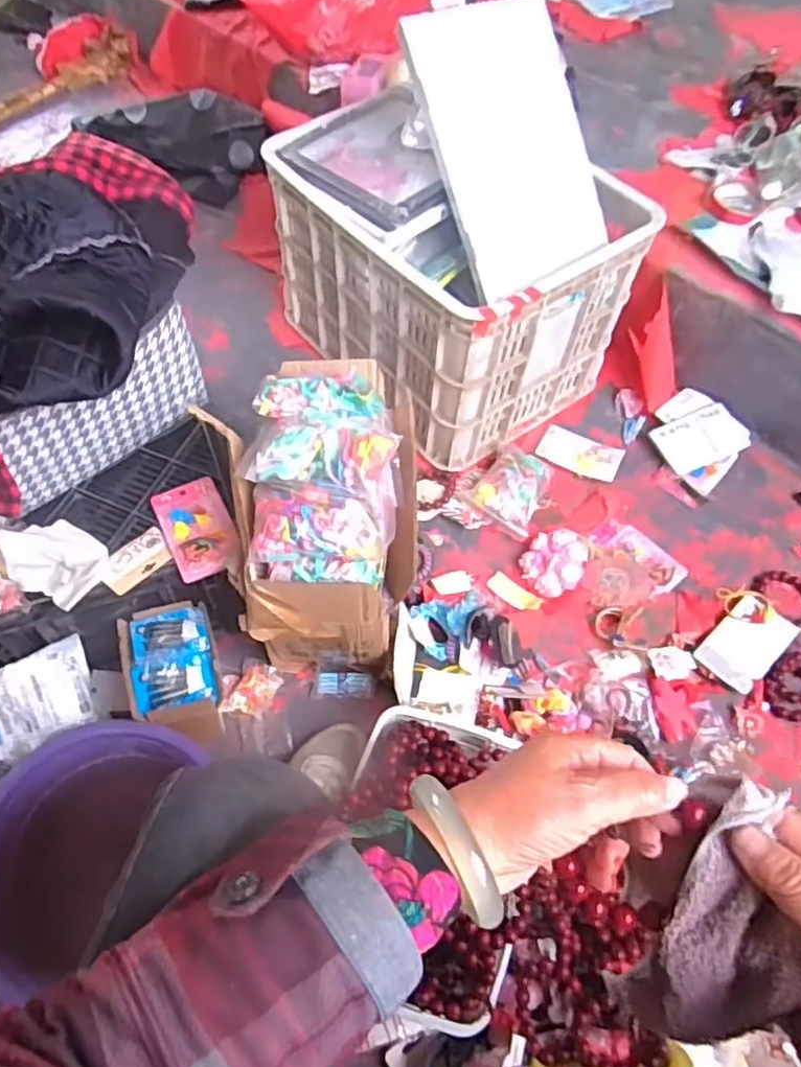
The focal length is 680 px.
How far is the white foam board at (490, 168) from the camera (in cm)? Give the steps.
Opposite edges: (465, 5), (547, 278)
Actual size ≈ 38.0 cm
Size in the image = √((547 − 465)² + (278 − 5)²) = 285 px
Depth = focal length × actual size / size in the image = 680 × 38.0 / 285 = 90.7 cm
